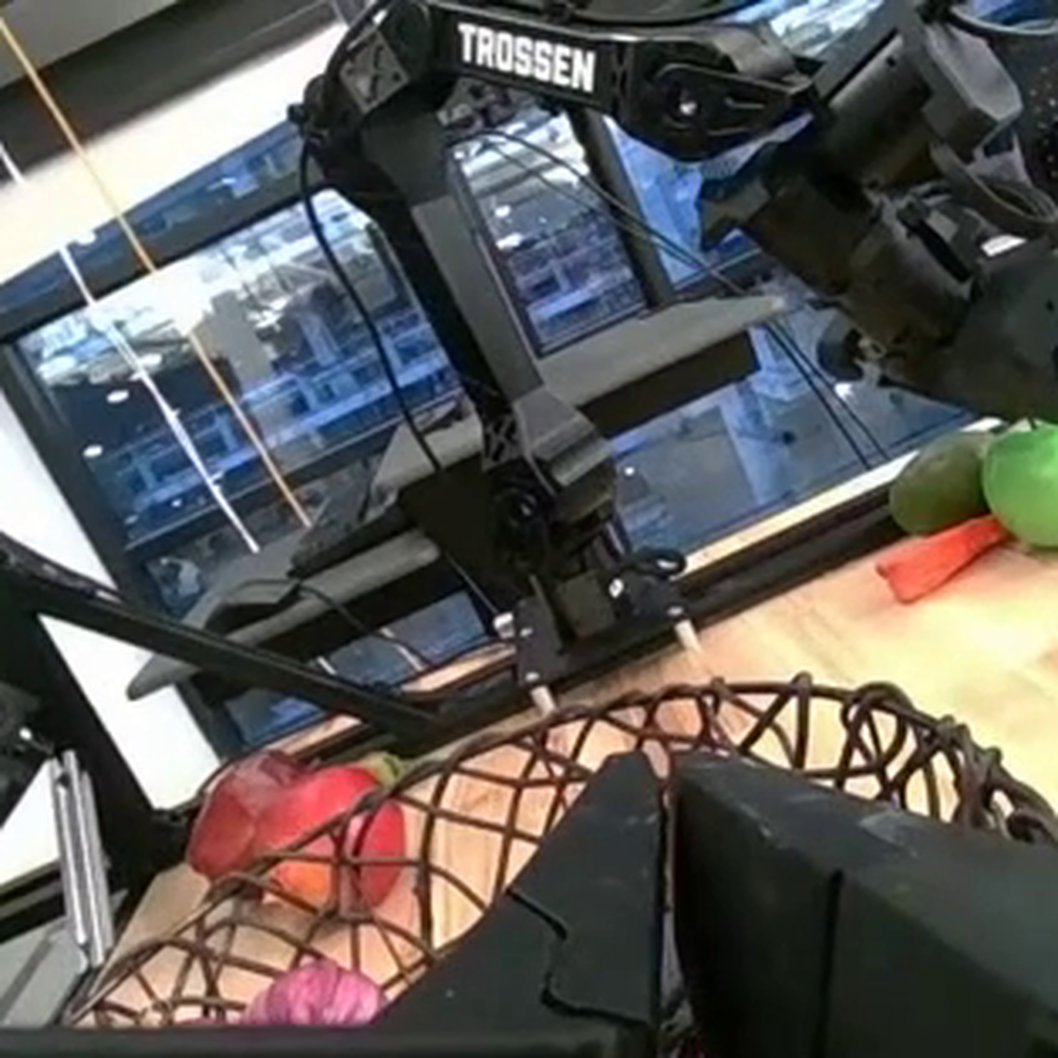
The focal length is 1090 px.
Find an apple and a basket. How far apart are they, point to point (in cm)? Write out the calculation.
Apple: pixel (251, 786), depth: about 63.2 cm
Basket: pixel (476, 857), depth: about 57.7 cm
Difference in the image plane: about 13.8 cm
Depth difference = 63.2 - 57.7 = 5.5 cm
Distance = sqrt(difference in the image plane^2 + depth difference^2) = sqrt(13.8^2 + 5.5^2) = 14.9 cm
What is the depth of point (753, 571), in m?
0.77
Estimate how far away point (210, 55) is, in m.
3.38
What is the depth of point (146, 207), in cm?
348.2
